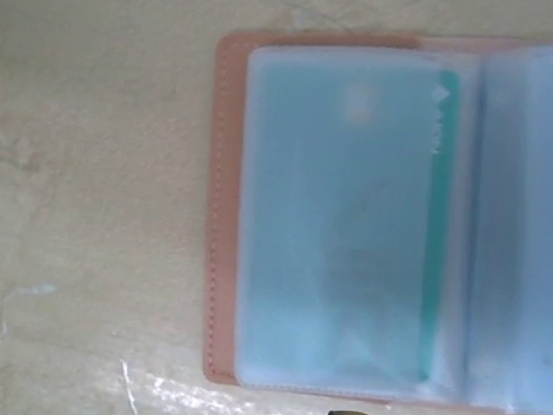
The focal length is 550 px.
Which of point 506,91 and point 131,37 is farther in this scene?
point 131,37

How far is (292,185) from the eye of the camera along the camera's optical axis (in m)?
0.158

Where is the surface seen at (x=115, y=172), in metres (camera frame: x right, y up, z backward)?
(-0.051, 0.011, -0.178)

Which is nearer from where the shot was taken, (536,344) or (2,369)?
(536,344)

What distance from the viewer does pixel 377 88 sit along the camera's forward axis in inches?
5.99

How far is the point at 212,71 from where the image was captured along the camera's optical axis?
0.170m

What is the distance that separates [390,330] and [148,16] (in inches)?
4.70

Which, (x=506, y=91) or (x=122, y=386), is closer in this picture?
(x=506, y=91)

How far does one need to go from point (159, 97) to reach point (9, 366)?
0.346 ft

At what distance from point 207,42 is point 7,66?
2.69 inches

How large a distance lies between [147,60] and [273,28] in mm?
41

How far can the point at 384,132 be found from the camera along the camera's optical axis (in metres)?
0.152

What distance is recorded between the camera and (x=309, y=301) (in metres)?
0.157

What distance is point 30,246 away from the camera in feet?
0.609

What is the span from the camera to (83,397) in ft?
0.600

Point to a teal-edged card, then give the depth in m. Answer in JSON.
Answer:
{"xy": [436, 259], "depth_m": 0.148}

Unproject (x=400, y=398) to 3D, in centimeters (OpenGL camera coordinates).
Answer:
(3.6, -5.6, -15.6)

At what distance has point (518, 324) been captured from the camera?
14.3 cm
